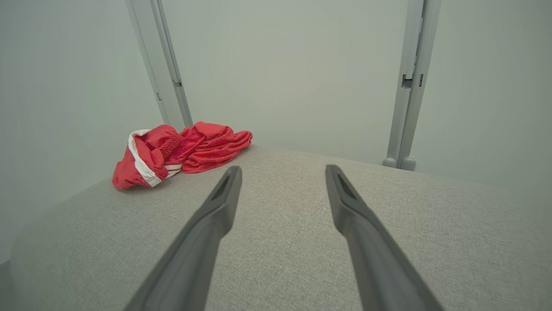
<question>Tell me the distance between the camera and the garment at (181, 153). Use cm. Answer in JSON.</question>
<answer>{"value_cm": 44.0}</answer>
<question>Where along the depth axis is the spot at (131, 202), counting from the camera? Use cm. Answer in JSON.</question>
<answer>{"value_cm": 37.0}</answer>
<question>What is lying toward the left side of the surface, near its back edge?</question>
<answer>It is a crumpled piece of fabric that looks like a garment.</answer>
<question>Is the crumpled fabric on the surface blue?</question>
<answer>No, the crumpled fabric is red with some white.</answer>
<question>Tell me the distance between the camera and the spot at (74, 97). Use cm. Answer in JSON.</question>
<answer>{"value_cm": 70.4}</answer>
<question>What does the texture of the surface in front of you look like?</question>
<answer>It has a fine, speckled texture.</answer>
